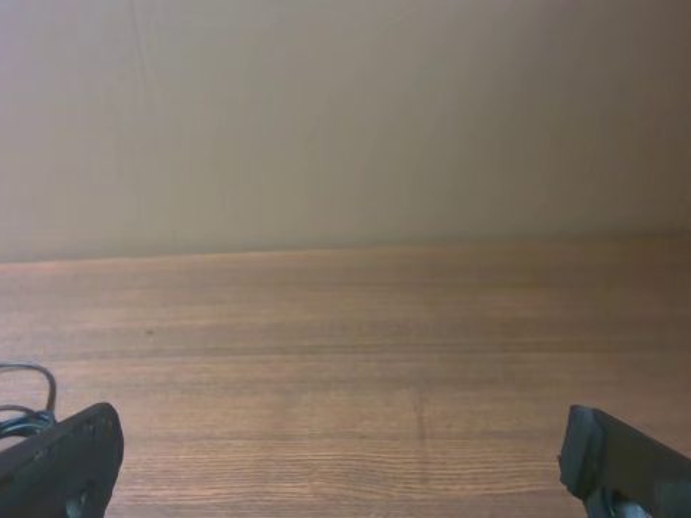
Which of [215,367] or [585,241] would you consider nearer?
[215,367]

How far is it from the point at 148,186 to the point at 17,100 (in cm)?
17.7

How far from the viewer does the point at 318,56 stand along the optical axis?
0.544 m

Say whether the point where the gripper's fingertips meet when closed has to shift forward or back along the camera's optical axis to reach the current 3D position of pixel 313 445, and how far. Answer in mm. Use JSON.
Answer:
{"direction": "forward", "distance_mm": 234}

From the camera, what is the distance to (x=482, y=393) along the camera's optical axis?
0.366 m

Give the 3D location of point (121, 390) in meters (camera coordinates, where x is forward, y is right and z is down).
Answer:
(0.391, -0.187, 0.110)

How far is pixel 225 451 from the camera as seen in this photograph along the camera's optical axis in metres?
0.327

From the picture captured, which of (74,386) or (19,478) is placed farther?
(74,386)

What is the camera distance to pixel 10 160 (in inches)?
23.40

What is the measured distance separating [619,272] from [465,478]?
35.5 centimetres

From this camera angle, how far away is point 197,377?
0.401m

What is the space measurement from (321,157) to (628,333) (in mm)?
391

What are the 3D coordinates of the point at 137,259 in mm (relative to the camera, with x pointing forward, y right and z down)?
(630, -280, 1)

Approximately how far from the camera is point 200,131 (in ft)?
1.904

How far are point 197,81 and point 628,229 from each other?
1.967 feet

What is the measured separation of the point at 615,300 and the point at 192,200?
1.693 feet

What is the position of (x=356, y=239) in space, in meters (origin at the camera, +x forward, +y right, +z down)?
(0.644, 0.015, -0.027)

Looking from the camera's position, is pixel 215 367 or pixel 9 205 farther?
pixel 9 205

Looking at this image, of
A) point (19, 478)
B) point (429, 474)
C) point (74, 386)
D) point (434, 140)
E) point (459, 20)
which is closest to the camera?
point (19, 478)

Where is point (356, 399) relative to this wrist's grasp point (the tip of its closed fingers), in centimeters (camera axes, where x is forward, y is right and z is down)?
(27.3, 0.8, 7.6)

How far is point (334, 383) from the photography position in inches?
15.18

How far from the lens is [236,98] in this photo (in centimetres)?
56.4

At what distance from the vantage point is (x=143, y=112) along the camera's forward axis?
0.570 m

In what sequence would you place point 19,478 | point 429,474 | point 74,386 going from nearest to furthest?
point 19,478 < point 429,474 < point 74,386

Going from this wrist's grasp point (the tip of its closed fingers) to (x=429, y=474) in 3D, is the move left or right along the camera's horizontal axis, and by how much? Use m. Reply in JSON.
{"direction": "right", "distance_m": 0.054}

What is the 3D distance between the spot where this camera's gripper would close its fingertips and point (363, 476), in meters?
0.234

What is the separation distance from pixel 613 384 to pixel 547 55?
38.6 centimetres
